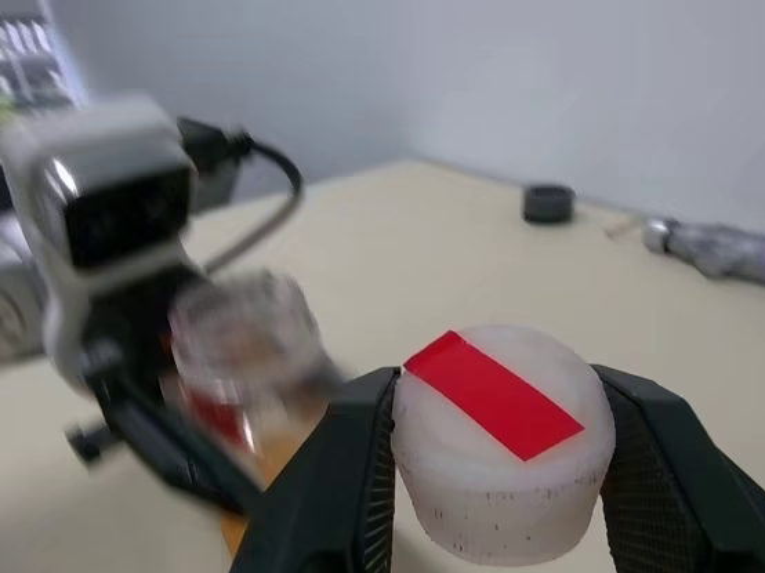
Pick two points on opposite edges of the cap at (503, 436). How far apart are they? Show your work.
Actual size ≈ 4.0 cm
Opposite edges: (503, 325), (503, 565)
Size in the image = 565 − 325 = 240 px
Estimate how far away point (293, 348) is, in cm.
15.8
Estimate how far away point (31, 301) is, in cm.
24.0
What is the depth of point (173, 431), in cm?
16.7
